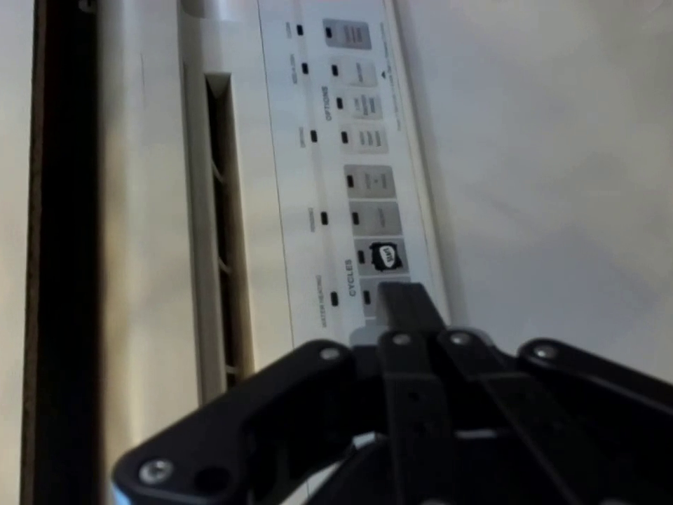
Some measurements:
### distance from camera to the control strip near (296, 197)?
22.8 cm

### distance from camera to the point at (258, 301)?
21.1 cm

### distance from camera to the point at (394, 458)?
8.0 cm

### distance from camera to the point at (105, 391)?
17.8 cm

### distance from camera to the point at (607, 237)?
33.4 cm

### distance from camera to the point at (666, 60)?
43.2 cm

